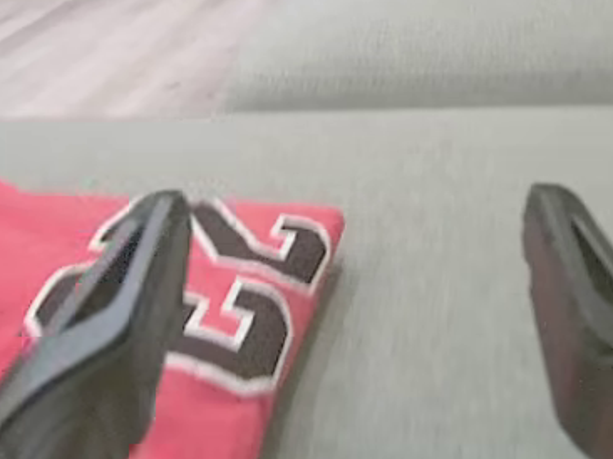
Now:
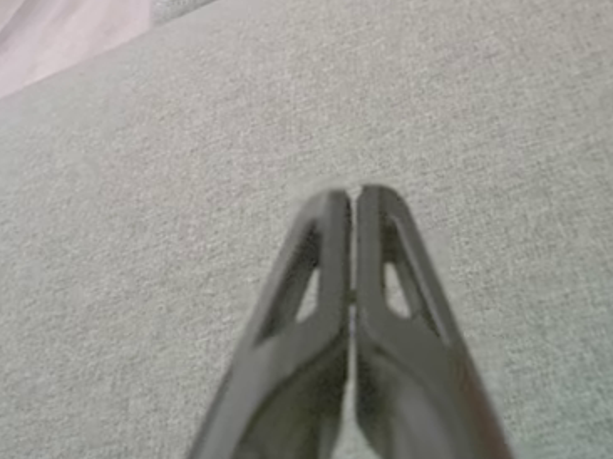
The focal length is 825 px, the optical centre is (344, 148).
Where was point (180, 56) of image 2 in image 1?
[253, 178]
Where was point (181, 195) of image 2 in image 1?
hidden
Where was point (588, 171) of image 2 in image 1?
out of view
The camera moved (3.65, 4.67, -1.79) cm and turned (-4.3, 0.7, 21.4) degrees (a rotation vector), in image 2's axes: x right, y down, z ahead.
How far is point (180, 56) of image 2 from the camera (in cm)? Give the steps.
In image 1: (253, 178)
Lens distortion: small
With the camera's turn undone = (253, 178) rotated by (4.3, -0.7, -21.4) degrees = (249, 150)
Parallax in y = 150 − 56 = 94 px
Pixels from centre = 150 − 148 = 2 px
Depth = (focal length × move down − pixels from centre × move ahead) / parallax = (825 × 4.67 − 2 × (-1.79)) / 94 = (3852.75 − (-3.58)) / 94 = 3856.33 / 94 = 41.0 cm
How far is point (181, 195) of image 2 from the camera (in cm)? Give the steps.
In image 1: hidden, so can't triangulate
Estimated depth ≈ 29.3 cm
